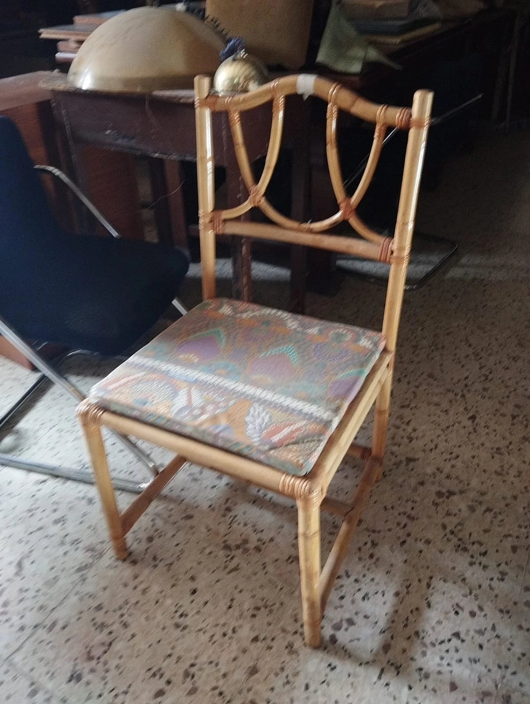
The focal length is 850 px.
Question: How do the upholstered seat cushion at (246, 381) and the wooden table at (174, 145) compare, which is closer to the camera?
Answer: Comparing how far the upholstered seat cushion at (246, 381) and the wooden table at (174, 145) are from the camera, the nearer is the upholstered seat cushion.

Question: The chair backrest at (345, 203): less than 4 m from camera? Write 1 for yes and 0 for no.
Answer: 1

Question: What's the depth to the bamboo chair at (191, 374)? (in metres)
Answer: Looking through the camera, the bamboo chair at (191, 374) is about 1.41 m away.

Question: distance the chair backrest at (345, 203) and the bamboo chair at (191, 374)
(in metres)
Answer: A straight line from the chair backrest at (345, 203) to the bamboo chair at (191, 374) would be 0.40 m long.

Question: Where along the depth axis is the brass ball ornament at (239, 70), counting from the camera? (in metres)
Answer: From where the picture was taken, the brass ball ornament at (239, 70) is about 1.68 m away.

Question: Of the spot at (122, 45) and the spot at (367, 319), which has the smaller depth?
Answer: When the spot at (122, 45) and the spot at (367, 319) are compared by distance to the camera, the closer is the spot at (122, 45).

